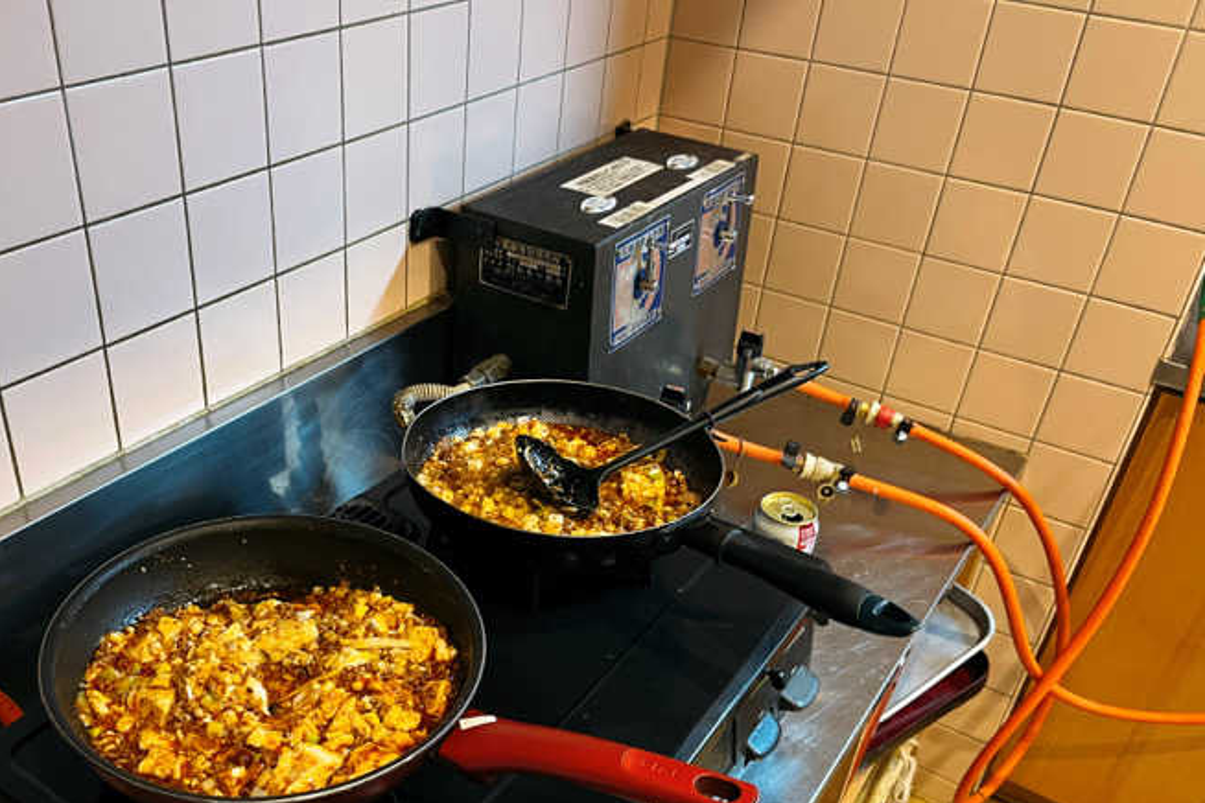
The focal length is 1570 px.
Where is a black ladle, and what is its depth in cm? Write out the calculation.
Location: (588, 479)
Edge pixels: (533, 487), (828, 365)
Size in the image = √((828 - 533)² + (487 - 365)²) = 319 px
Physical size ≈ 23.6 cm
Depth = focal length · physical size / size in the image = 1570 · 23.6 / 319 = 116.2 cm
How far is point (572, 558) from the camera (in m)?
1.058
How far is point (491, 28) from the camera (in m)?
1.297
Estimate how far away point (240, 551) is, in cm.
107.3
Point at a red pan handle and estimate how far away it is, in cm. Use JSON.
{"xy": [601, 768], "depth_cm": 86.4}
